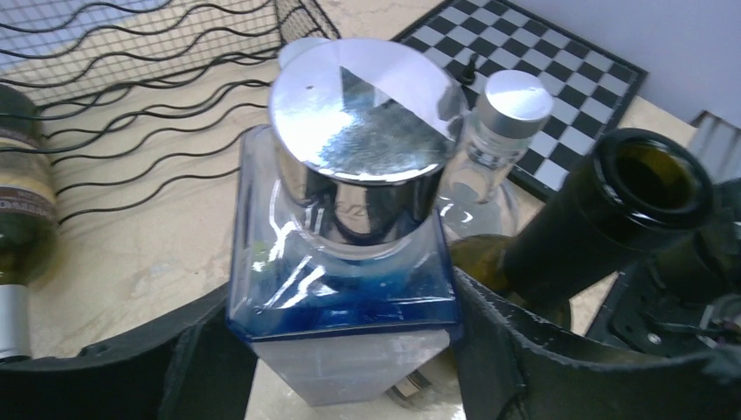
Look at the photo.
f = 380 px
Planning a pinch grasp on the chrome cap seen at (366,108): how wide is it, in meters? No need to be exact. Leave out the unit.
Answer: 0.03
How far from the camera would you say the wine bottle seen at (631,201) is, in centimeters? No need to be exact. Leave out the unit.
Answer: 8
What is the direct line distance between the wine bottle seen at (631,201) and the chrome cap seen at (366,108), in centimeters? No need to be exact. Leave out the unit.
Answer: 6
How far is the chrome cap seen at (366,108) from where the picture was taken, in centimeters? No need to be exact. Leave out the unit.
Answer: 7
